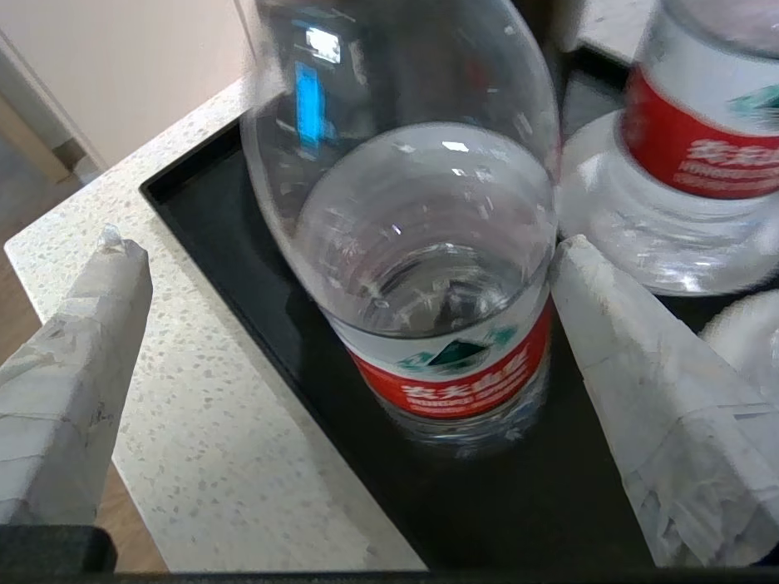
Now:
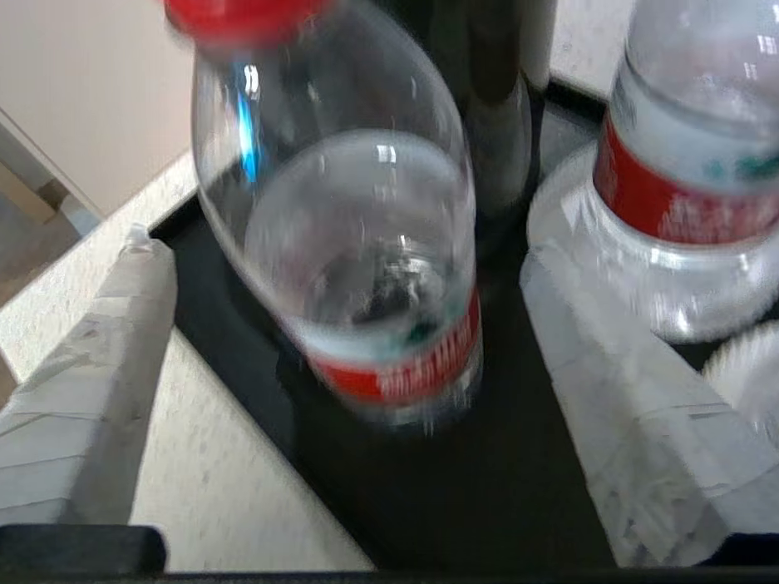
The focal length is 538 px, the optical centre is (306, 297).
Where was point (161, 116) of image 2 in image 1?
[183, 84]
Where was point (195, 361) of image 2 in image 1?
[207, 290]
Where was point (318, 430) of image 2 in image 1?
[323, 365]
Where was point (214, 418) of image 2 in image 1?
[221, 348]
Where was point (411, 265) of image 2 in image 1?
moved
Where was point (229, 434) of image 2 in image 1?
[236, 362]
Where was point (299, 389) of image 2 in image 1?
[308, 325]
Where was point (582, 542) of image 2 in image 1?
[574, 486]
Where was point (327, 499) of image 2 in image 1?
[327, 429]
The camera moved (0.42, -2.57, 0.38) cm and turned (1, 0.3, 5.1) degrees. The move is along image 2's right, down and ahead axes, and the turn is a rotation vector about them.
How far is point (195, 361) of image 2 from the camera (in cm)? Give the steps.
Match in image 1: (207, 290)
Lens distortion: small
Corrected for the turn = (207, 290) rotated by (-1, -0.3, -5.1) degrees = (204, 308)
Shift in y = 308 - 361 = -53 px
Pixels from centre = 308 - 297 = 11 px
Depth = (focal length * move down - pixels from centre * move ahead) / shift = (538 * (-2.57) - 11 * 0.38) / (-53) = (-1382.66 - 4.18) / (-53) = -1386.84 / (-53) = 26.2 cm
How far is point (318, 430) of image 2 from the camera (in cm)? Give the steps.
Match in image 1: (323, 365)
Lens distortion: small
Corrected for the turn = (323, 365) rotated by (-1, -0.3, -5.1) degrees = (327, 373)
Shift in y = 373 - 430 = -57 px
Pixels from centre = 373 - 297 = 76 px
Depth = (focal length * move down - pixels from centre * move ahead) / shift = (538 * (-2.57) - 76 * 0.38) / (-57) = (-1382.66 - 28.88) / (-57) = -1411.54 / (-57) = 24.8 cm
